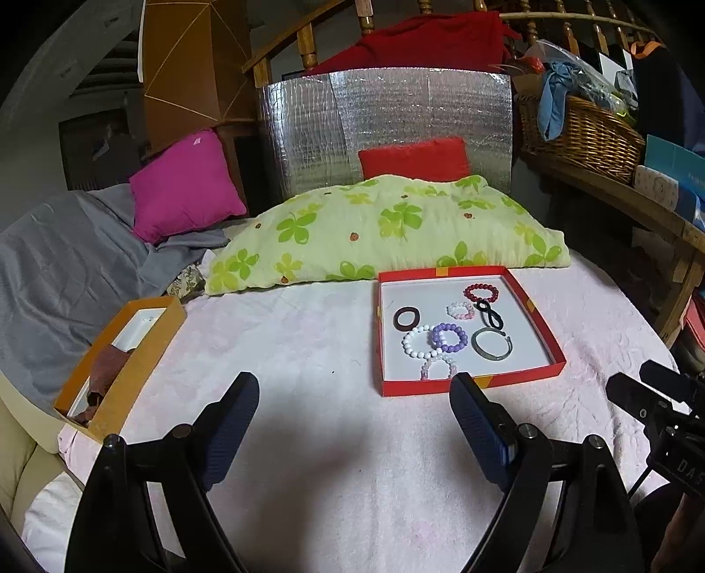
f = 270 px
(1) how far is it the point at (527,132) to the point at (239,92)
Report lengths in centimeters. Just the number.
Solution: 109.5
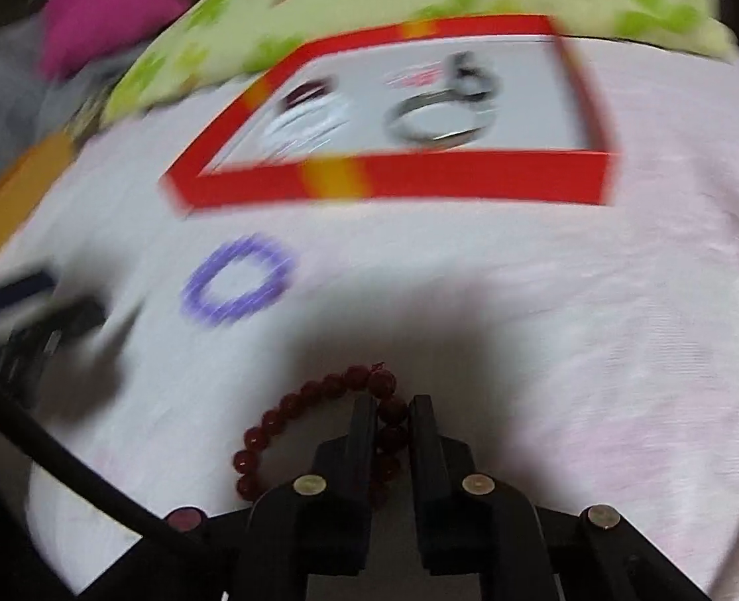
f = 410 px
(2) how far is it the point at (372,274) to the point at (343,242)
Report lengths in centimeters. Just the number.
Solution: 2.8
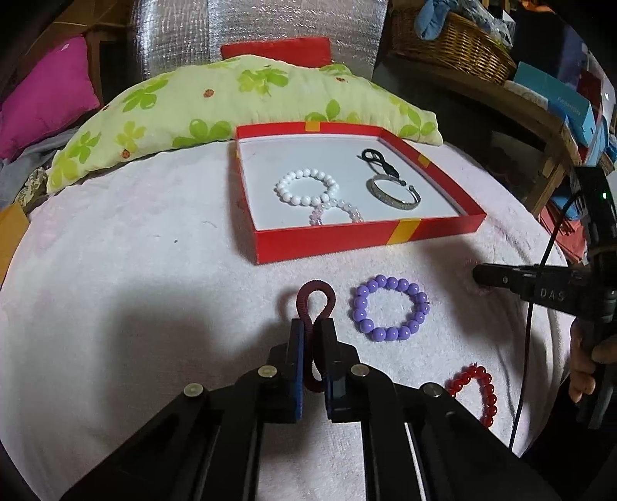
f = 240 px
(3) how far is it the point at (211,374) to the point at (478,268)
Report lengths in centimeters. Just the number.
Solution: 23.4
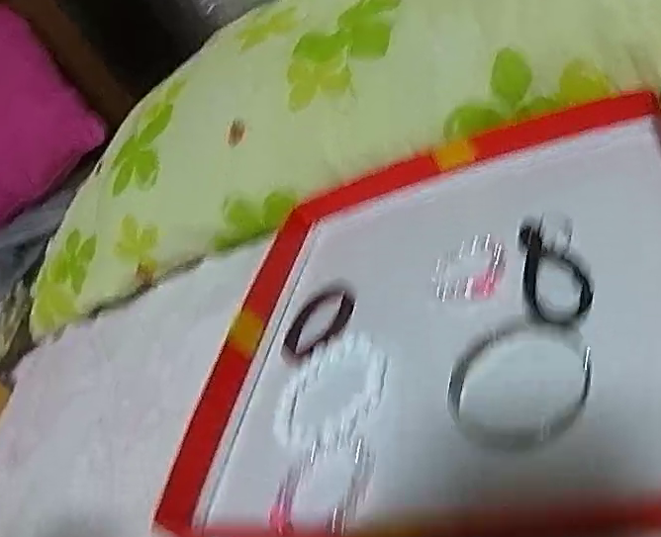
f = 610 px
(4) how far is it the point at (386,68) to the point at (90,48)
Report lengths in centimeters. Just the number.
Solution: 74.2
